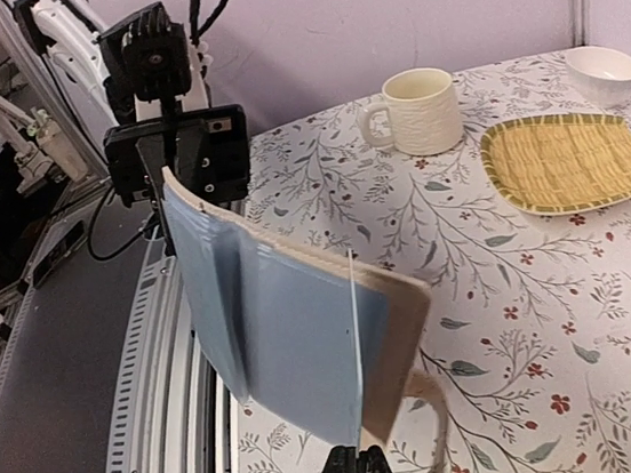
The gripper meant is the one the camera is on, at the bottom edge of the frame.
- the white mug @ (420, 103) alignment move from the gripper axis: right by 8.1 cm / up by 7.4 cm
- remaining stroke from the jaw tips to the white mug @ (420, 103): 40.3 cm
